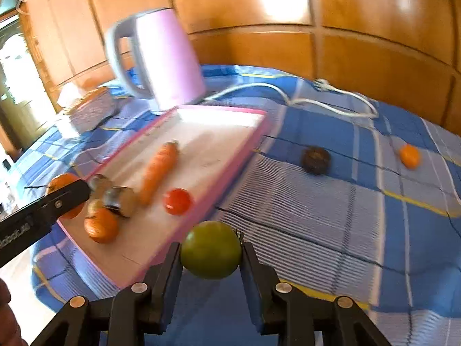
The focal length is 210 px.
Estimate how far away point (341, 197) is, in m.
0.205
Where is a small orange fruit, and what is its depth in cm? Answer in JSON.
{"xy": [62, 180], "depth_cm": 14.6}
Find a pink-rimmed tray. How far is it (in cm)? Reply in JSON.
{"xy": [215, 138], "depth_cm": 31.9}
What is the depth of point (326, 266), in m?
0.156
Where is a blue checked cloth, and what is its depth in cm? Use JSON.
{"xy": [386, 235], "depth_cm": 15.7}
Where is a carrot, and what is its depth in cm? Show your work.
Location: (164, 160)
Edge pixels: (147, 165), (165, 176)
Size in pixels = √((165 − 147)² + (176 − 165)²) = 21 px
Real size ≈ 2.7 cm
Distance = focal length × real size / size in pixels = 210 × 2.7 / 21 = 27.0 cm
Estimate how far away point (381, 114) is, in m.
0.296
